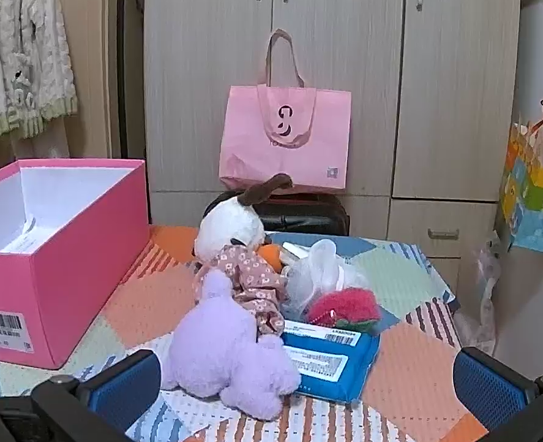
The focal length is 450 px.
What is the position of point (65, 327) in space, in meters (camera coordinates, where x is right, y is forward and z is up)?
(-0.179, 0.358, -0.088)

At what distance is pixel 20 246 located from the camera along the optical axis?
0.554 metres

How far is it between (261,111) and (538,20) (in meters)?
0.812

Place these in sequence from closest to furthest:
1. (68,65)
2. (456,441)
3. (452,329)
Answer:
(456,441) → (452,329) → (68,65)

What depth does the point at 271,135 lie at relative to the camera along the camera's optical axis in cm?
111.4

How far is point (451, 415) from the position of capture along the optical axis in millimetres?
304

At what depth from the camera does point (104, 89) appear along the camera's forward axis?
130.9cm

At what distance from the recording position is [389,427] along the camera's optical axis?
11.61 inches

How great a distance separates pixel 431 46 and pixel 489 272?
0.659 meters

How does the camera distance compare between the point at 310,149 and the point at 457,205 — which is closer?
the point at 310,149

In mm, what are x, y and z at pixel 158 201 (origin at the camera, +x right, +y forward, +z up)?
(-331, 1309, 59)

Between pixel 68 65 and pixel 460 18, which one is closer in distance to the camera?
pixel 460 18

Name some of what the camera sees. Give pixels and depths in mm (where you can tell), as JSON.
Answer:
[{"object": "purple plush", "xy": [228, 353], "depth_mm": 313}, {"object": "pink tote", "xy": [286, 138], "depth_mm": 1109}, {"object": "floral cloth doll", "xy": [255, 285], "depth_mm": 376}, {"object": "clear plastic bag", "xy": [325, 276]}, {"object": "blue wipes pack", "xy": [332, 359], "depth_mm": 337}]

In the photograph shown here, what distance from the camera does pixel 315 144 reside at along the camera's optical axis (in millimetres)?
1100

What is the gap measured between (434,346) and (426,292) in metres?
0.105

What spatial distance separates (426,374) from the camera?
35.0cm

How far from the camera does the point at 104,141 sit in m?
1.370

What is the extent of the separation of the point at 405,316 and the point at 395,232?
912 mm
